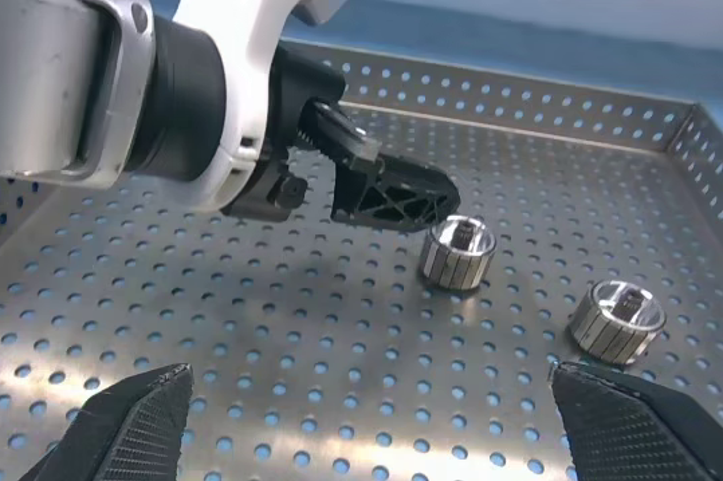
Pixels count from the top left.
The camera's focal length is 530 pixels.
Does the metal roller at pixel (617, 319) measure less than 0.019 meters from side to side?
nope
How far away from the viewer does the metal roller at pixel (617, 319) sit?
25 centimeters
